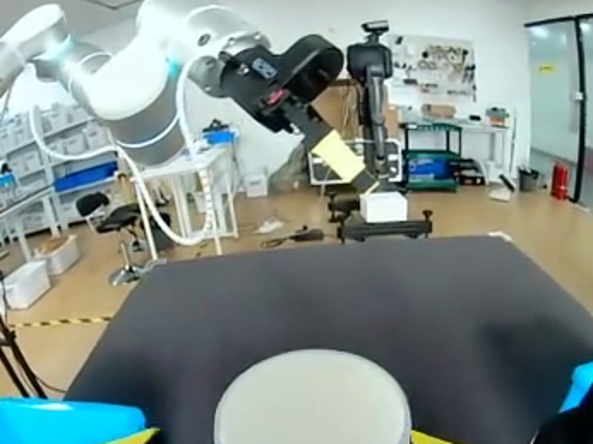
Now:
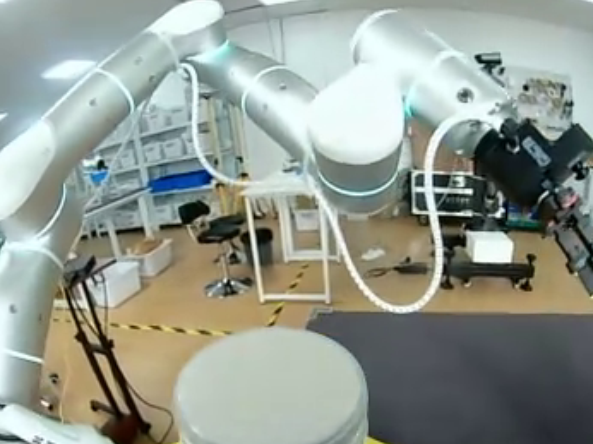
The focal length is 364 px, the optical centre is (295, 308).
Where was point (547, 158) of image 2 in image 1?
[274, 71]
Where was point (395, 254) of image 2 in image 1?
[292, 225]
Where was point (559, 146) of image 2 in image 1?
[286, 57]
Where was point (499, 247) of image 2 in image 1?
[393, 206]
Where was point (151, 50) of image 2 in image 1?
[1, 57]
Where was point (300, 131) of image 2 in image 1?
[102, 102]
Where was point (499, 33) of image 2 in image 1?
[400, 4]
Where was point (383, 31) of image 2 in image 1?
[155, 5]
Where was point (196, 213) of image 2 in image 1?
[94, 204]
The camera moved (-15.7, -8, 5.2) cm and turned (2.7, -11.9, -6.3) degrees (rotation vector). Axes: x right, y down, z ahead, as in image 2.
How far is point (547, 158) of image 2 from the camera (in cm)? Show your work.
Match in image 1: (274, 71)
Lens distortion: too large to triangulate
Depth by eye ≈ 24.4 cm
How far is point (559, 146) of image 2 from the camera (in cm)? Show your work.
Match in image 1: (286, 57)
Lens distortion: too large to triangulate
Depth by eye ≈ 23.7 cm
